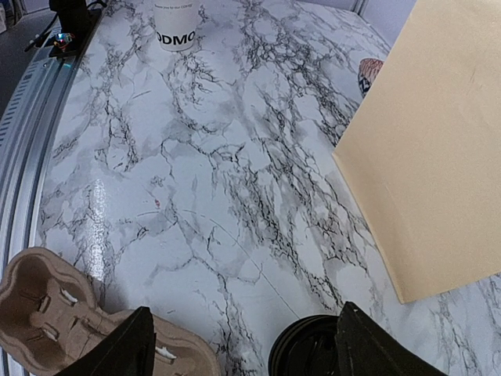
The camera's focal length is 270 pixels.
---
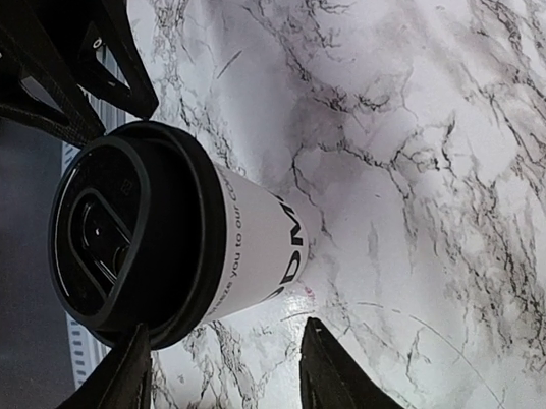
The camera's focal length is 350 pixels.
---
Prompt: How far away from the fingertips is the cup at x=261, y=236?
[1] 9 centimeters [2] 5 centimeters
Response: [2] 5 centimeters

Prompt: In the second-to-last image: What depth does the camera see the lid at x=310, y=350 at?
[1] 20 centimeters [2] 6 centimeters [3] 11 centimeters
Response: [1] 20 centimeters

